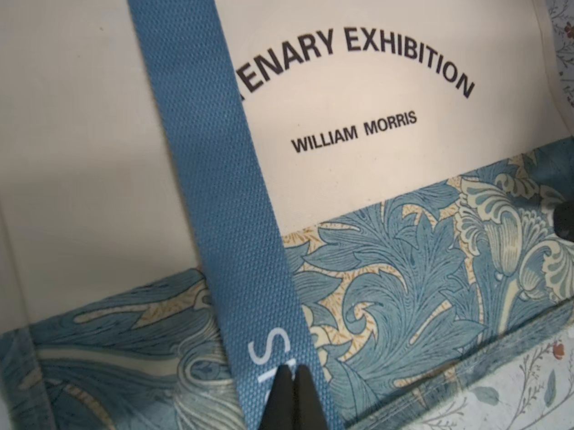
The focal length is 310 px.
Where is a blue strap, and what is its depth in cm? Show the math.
Pixel: (192, 102)
Opposite edges: (189, 220), (268, 196)
Apparent span = sqrt((268 - 189)^2 + (220 - 196)^2) = 83 px
Physical span ≈ 3.9 cm
Depth = focal length * physical span / apparent span = 310 * 3.9 / 83 = 14.6 cm
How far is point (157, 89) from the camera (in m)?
0.139
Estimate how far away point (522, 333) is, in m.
0.207
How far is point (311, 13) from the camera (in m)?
0.172
